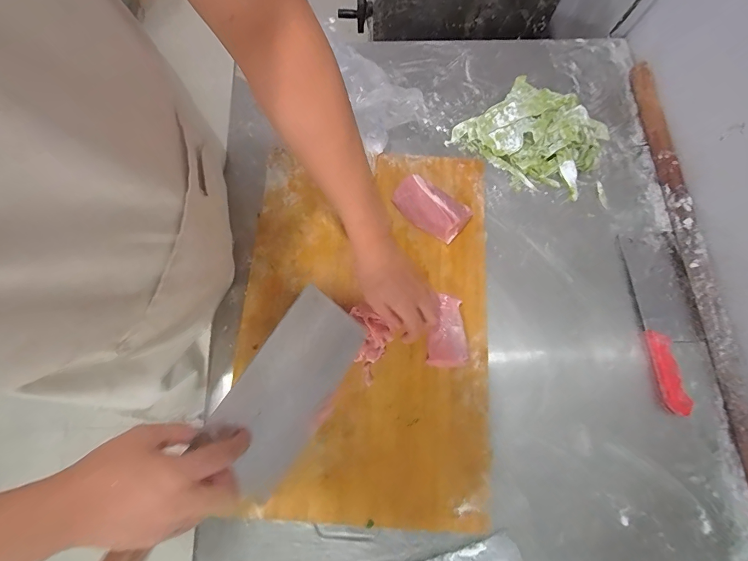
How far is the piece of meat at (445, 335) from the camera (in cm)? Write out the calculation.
Edge pixels: (448, 294), (446, 367)
Physical size ~ 10.9 cm
Size in pixels = sqrt((448 - 446)**2 + (367 - 294)**2) = 73 px
Focal length ~ 380 px
Depth = focal length * physical size / size in pixels = 380 * 10.9 / 73 = 56.7 cm
